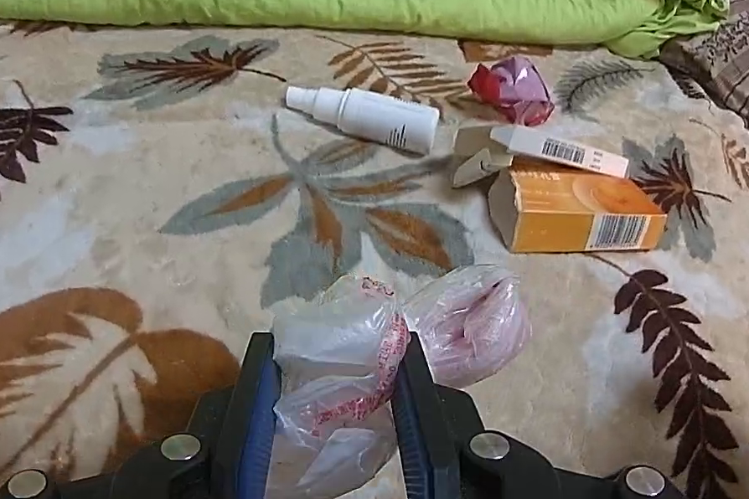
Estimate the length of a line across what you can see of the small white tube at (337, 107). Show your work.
True span ≈ 10.1 cm
Endpoints: (285, 94), (435, 132)
Span in the image = √((435 − 285)² + (132 − 94)²) = 155 px
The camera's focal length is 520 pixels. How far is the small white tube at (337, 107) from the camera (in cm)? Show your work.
Distance = focal length × true span / span in the image = 520 × 10.1 / 155 = 33.9 cm
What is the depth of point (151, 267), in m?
0.219
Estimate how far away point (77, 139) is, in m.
0.288
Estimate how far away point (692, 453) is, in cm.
16.1
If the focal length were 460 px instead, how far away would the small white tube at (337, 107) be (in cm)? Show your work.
Distance = focal length × true span / span in the image = 460 × 10.1 / 155 = 30.0 cm
